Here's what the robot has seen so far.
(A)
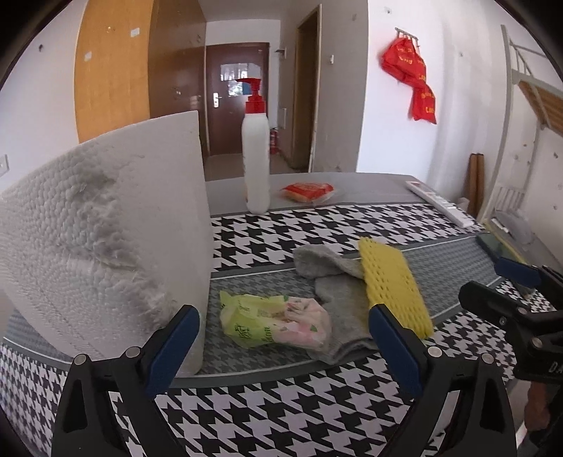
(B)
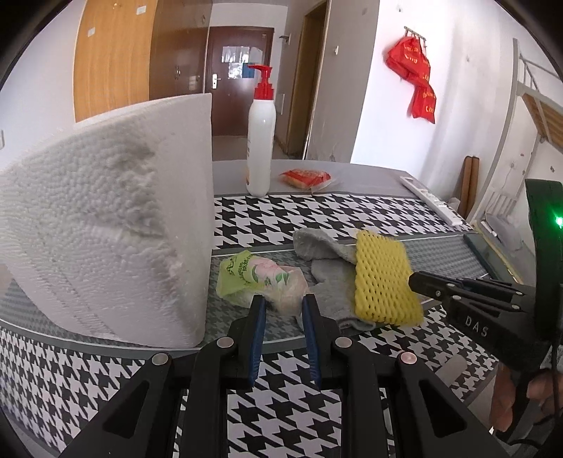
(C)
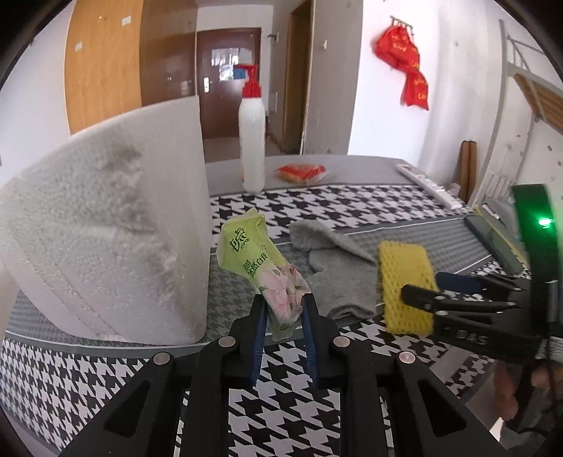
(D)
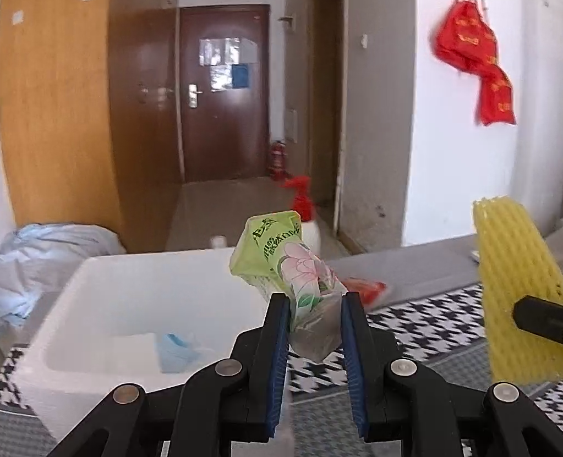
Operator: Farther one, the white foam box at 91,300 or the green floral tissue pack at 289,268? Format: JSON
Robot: {"result": "white foam box"}
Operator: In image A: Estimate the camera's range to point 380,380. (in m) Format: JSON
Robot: {"result_m": 0.131}
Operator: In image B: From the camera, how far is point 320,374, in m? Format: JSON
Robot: {"result_m": 0.064}
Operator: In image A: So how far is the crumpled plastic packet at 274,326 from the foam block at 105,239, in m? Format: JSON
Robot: {"result_m": 0.110}
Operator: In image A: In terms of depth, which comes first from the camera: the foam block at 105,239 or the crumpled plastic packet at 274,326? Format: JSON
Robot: {"result": "foam block"}
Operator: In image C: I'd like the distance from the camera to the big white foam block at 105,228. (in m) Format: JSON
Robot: {"result_m": 0.069}
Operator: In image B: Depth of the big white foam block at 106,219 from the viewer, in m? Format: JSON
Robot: {"result_m": 0.062}
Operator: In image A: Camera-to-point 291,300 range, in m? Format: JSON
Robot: {"result_m": 0.156}
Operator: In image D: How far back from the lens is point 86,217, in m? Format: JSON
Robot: {"result_m": 1.322}
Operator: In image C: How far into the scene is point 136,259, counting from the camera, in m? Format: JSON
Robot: {"result_m": 0.083}
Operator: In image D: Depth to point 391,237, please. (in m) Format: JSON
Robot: {"result_m": 1.662}
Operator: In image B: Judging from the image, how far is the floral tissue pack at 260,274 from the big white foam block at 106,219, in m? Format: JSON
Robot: {"result_m": 0.081}
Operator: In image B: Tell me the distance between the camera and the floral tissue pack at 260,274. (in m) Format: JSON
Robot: {"result_m": 0.114}
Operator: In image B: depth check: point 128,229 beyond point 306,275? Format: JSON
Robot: {"result": false}
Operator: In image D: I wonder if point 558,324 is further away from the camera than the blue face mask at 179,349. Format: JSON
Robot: {"result": false}
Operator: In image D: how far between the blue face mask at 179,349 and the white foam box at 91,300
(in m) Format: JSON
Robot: {"result_m": 0.093}
